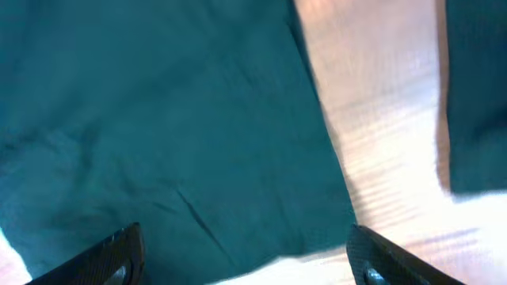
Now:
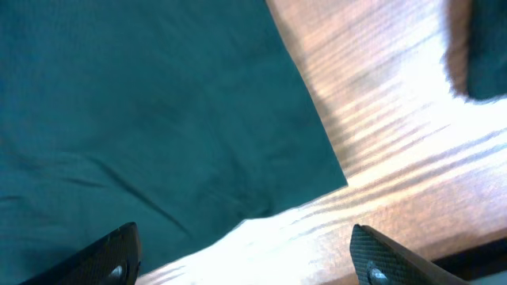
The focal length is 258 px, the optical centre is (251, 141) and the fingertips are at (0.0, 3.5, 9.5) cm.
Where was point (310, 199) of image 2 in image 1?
[334, 248]
